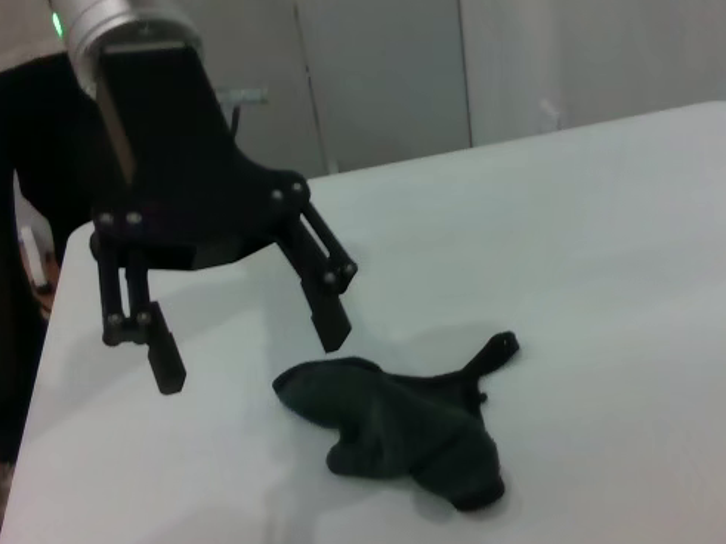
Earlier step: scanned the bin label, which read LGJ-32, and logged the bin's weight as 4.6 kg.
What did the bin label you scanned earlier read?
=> The bin label read LGJ-32.
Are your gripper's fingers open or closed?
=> Your gripper's fingers are open.
Taking depth into account, what's the distance between the spot at pixel (363, 413) and the dark green-black cloth rag at (401, 423)? (Unit: m) Round it. Just the number.
=> 0.03
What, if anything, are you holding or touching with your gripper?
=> Nothing at the moment
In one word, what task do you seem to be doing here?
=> Grasping
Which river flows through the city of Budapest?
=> The Danube
